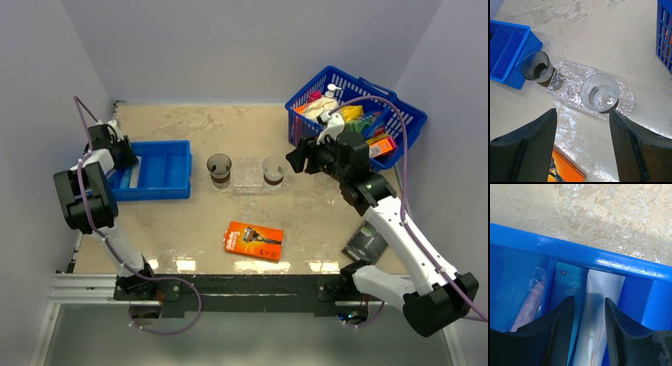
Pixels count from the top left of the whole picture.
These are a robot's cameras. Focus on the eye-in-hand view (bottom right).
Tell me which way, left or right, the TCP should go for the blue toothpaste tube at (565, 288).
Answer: left
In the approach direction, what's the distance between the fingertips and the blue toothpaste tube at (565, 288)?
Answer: 11 millimeters
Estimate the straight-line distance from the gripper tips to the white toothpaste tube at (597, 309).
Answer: 13 millimeters
